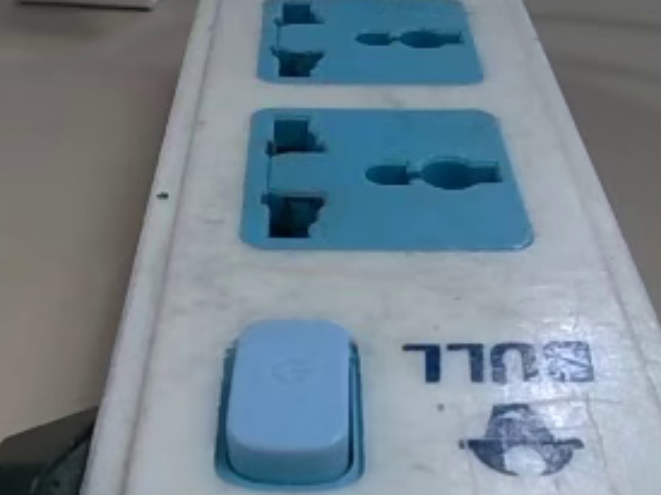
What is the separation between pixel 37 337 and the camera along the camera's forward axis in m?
0.145

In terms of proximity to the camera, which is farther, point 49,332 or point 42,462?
point 49,332

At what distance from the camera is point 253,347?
0.087m

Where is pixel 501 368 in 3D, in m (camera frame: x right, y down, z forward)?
(0.016, 0.012, 0.090)

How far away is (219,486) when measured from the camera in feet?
0.254

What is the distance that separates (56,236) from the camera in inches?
6.67

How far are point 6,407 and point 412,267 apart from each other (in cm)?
6.5

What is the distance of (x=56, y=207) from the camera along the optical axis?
178 millimetres

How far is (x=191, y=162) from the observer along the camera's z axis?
122 mm

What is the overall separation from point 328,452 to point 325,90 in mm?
72

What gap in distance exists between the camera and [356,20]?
158mm

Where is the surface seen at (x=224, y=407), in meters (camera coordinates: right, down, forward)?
(-0.010, 0.014, 0.084)

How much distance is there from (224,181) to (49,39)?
14.7 cm

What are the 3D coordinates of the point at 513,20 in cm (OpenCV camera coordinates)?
(2.9, -3.6, 16.0)

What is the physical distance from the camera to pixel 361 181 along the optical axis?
0.116m

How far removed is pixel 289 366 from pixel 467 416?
0.055 ft

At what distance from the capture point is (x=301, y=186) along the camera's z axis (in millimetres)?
115

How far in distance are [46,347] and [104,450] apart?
0.066 metres
